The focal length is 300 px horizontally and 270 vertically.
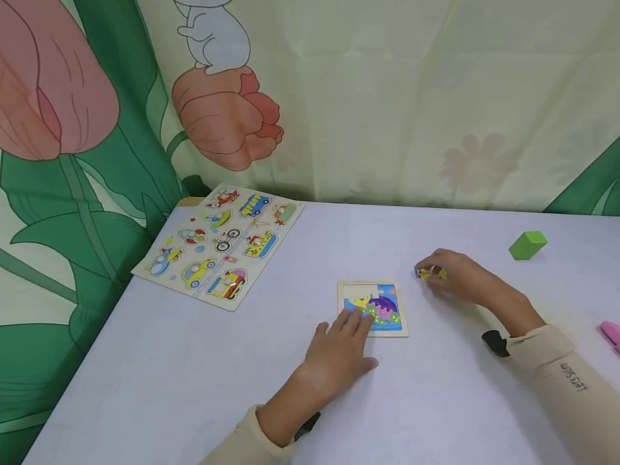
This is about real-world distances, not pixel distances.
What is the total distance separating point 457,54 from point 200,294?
23.66 inches

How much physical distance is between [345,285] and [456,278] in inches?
7.27

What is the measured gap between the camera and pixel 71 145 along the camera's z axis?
506 mm

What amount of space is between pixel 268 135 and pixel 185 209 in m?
0.258

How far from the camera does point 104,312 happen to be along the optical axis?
0.552m

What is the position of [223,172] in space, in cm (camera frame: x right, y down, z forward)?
(-20.5, -15.7, 72.2)

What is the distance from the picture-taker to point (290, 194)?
0.759 m

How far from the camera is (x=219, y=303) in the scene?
52.4cm

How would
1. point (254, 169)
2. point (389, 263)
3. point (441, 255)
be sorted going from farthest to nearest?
point (254, 169) → point (389, 263) → point (441, 255)

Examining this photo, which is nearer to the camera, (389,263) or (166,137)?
(389,263)

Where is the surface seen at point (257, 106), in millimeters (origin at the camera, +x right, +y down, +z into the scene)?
(-101, -271, 591)

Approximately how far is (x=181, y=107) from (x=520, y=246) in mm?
696

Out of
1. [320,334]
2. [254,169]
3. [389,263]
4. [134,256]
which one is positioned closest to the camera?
[320,334]

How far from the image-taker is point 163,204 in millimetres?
688

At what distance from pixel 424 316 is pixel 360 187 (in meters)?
0.350

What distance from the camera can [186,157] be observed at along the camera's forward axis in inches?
28.18

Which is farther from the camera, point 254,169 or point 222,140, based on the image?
point 254,169

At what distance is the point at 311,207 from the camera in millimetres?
690

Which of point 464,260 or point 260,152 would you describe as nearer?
point 464,260

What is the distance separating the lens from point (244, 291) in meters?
0.538

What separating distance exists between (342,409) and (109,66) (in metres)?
0.689

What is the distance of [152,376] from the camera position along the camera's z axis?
0.458 meters

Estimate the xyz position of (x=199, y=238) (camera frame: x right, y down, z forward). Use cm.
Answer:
(-22.5, 1.3, 62.4)
